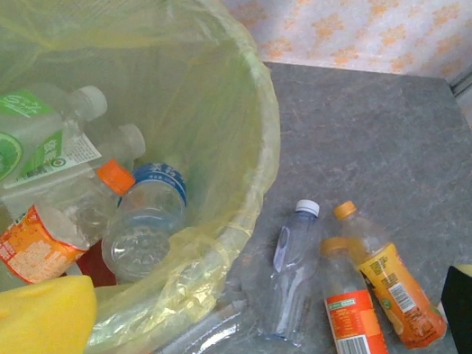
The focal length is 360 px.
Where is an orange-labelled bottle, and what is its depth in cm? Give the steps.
Pixel: (418, 323)
Endpoints: (371, 284), (402, 263)
Apparent size = sqrt((402 - 371)^2 + (284 - 263)^2) = 37 px
Physical size: about 5.0 cm
Distance = focal length * physical size / apparent size = 360 * 5.0 / 37 = 48.6 cm
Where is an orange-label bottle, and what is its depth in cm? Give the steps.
Pixel: (358, 337)
Endpoints: (333, 333), (378, 321)
Apparent size = sqrt((378 - 333)^2 + (333 - 321)^2) = 47 px
Physical size: about 5.5 cm
Distance = focal length * physical size / apparent size = 360 * 5.5 / 47 = 42.1 cm
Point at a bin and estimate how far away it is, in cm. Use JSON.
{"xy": [78, 10], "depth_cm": 27.9}
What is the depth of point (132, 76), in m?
0.34
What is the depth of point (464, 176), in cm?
68.7
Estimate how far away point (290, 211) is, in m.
0.52
